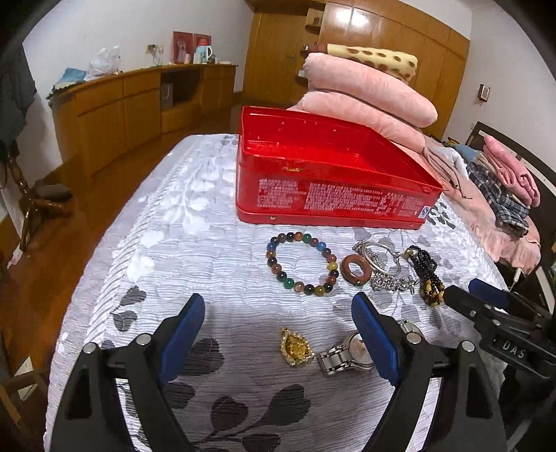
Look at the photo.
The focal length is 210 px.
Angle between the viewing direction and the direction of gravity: 49°
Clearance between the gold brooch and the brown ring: 7cm
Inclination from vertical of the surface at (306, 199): 1°
